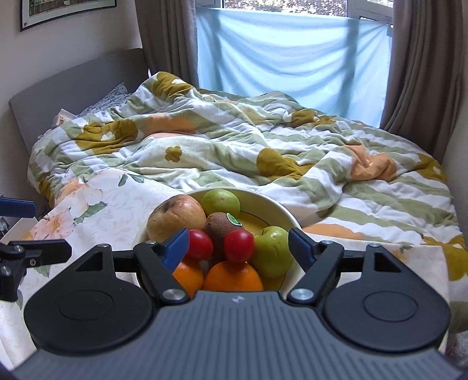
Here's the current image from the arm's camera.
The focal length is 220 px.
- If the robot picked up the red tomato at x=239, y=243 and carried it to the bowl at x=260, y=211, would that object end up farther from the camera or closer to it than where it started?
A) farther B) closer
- A
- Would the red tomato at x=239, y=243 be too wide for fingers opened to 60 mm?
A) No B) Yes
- A
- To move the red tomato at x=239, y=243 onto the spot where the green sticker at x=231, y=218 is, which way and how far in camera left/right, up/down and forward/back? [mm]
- left: 8 mm, up: 16 mm, forward: 38 mm
